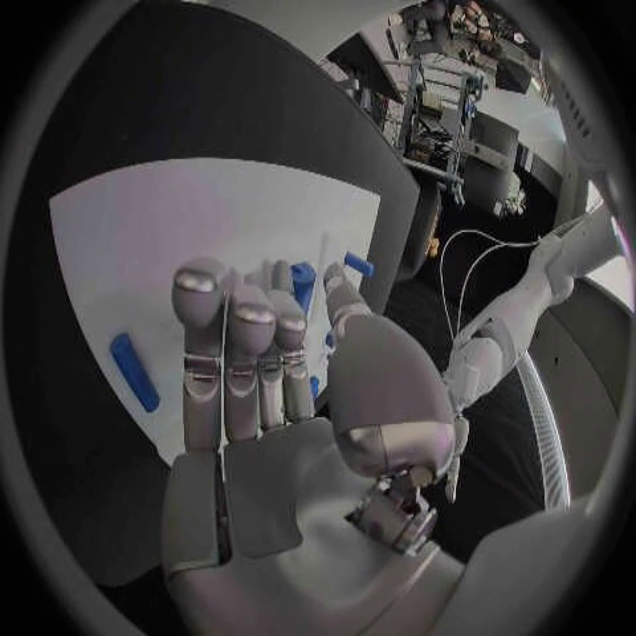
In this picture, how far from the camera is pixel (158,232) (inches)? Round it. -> 3 inches
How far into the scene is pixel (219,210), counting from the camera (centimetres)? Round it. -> 10 centimetres
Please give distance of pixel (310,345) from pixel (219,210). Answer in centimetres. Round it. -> 21 centimetres
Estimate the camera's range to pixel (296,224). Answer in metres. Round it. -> 0.16 metres
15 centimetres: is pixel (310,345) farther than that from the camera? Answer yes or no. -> yes
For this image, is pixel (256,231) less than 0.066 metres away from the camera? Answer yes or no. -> no
